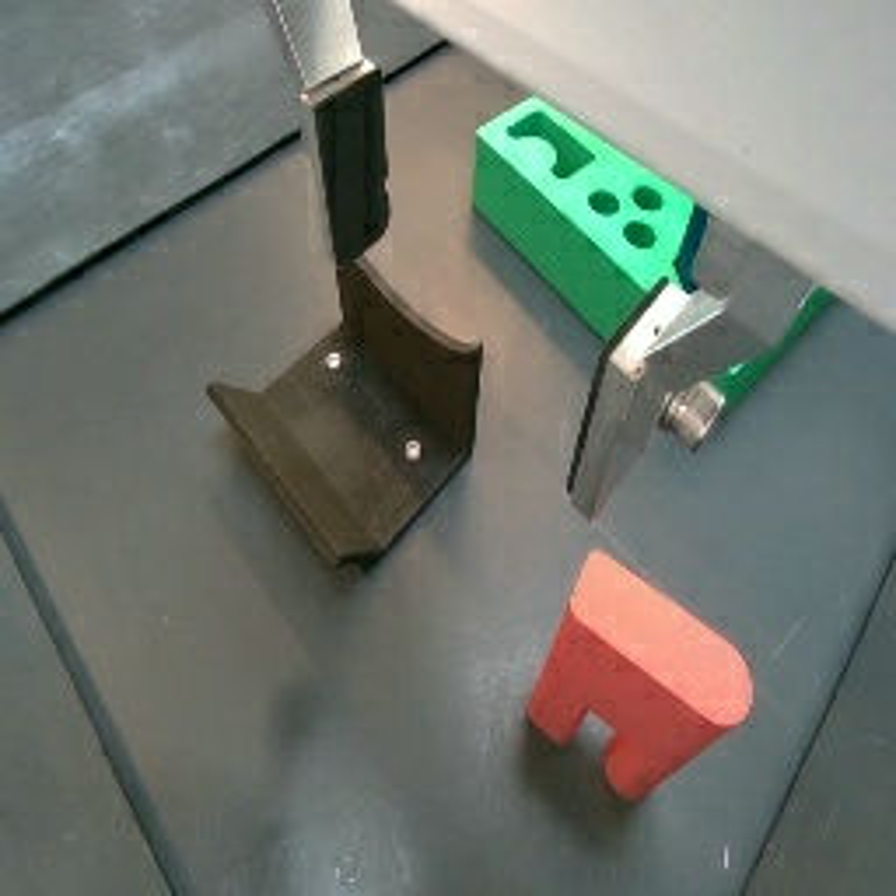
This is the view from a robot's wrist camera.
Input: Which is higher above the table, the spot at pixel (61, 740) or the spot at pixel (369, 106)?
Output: The spot at pixel (369, 106)
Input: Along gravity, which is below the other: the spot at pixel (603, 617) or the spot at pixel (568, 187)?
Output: The spot at pixel (568, 187)
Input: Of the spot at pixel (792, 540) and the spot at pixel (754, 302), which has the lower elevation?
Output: The spot at pixel (792, 540)
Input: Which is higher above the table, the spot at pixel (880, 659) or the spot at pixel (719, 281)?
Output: The spot at pixel (719, 281)
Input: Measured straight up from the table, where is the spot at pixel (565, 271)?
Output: Approximately 1.8cm
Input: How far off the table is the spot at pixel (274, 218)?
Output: Approximately 0.0cm
